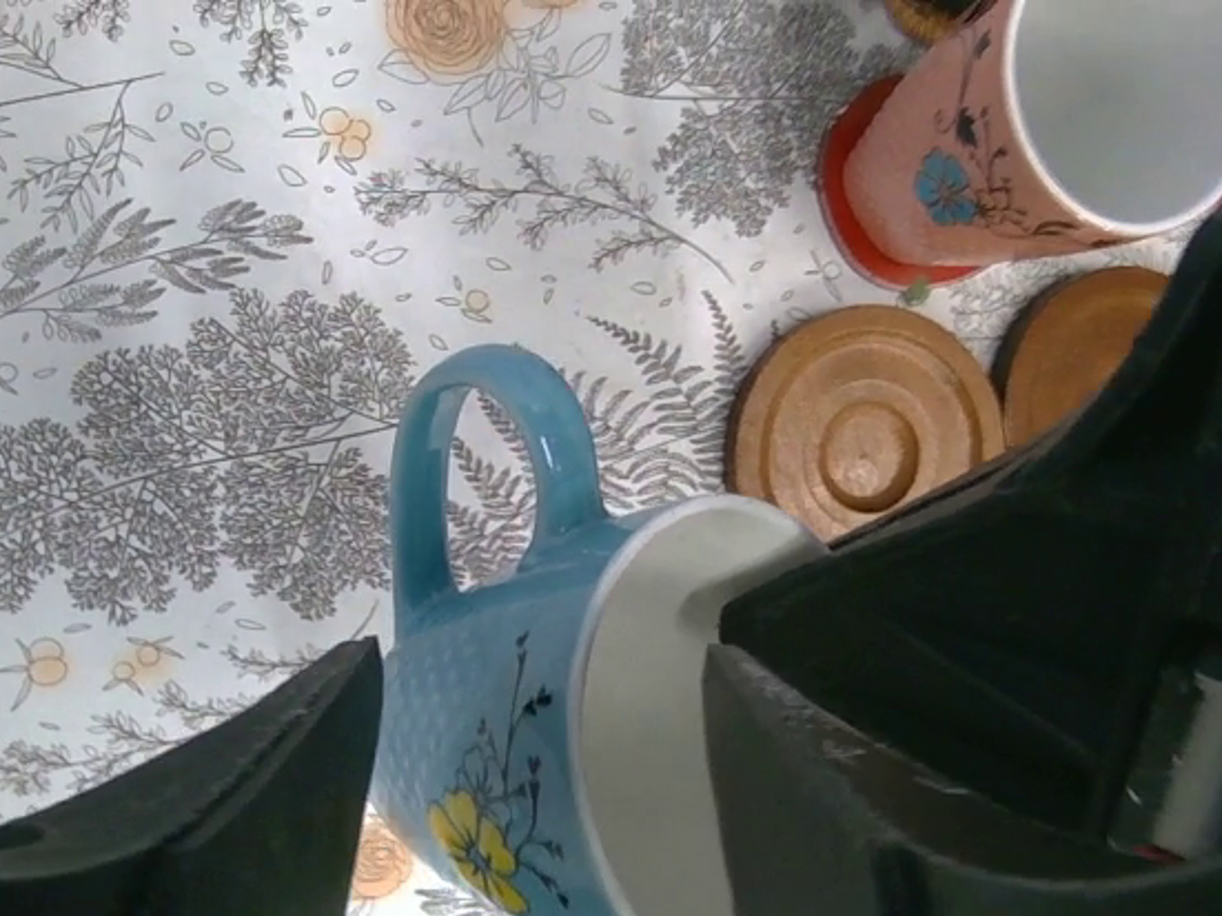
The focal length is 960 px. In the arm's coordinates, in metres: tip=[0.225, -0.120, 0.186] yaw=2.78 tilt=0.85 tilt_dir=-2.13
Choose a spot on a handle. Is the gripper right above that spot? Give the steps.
Handle: pixel (504, 371)
Spot straight below the gripper: (538, 662)
Offset right in the picture ≈ -0.001 m
Offset up in the picture ≈ 0.049 m
Picture right, in the arm's axes = (cos(yaw), sin(yaw)) = (cos(2.78), sin(2.78)) = (-0.935, 0.354)
Picture up, in the arm's axes = (-sin(yaw), cos(yaw)) = (-0.354, -0.935)
Move = offset right × picture right + offset up × picture up = -0.001 × (-0.935, 0.354) + 0.049 × (-0.354, -0.935) = (-0.016, -0.046) m
Goal = tip + move = (0.225, -0.120) + (-0.016, -0.046) = (0.209, -0.166) m
Length of the move = √((-0.016)² + (-0.046)²) = 0.049 m
Lined up (within 0.02 m)? 0.049 ≥ 0.02, so no
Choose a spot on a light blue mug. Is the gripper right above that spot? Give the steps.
Light blue mug: pixel (544, 777)
Spot straight below the gripper: (538, 662)
Offset right in the picture ≈ 0.001 m
Offset up in the picture ≈ -0.017 m
Picture right, in the arm's axes = (cos(yaw), sin(yaw)) = (cos(2.78), sin(2.78)) = (-0.935, 0.354)
Picture up, in the arm's axes = (-sin(yaw), cos(yaw)) = (-0.354, -0.935)
Move = offset right × picture right + offset up × picture up = 0.001 × (-0.935, 0.354) + (-0.017) × (-0.354, -0.935) = (0.005, 0.016) m
Goal = tip + move = (0.225, -0.120) + (0.005, 0.016) = (0.230, -0.104) m
Length of the move = √(0.005² + 0.016²) = 0.017 m
Lined up (within 0.02 m)? 0.017 < 0.02, so yes
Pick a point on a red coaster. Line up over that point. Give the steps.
Red coaster: pixel (877, 267)
Spot straight below the gripper: (538, 662)
Offset right in the picture ≈ 0.162 m
Offset up in the picture ≈ 0.111 m
Picture right, in the arm's axes = (cos(yaw), sin(yaw)) = (cos(2.78), sin(2.78)) = (-0.935, 0.354)
Picture up, in the arm's axes = (-sin(yaw), cos(yaw)) = (-0.354, -0.935)
Move = offset right × picture right + offset up × picture up = 0.162 × (-0.935, 0.354) + 0.111 × (-0.354, -0.935) = (-0.191, -0.046) m
Goal = tip + move = (0.225, -0.120) + (-0.191, -0.046) = (0.034, -0.166) m
Length of the move = √((-0.191)² + (-0.046)²) = 0.196 m
Lined up to begin with (within 0.02 m)? 0.196 ≥ 0.02, so no
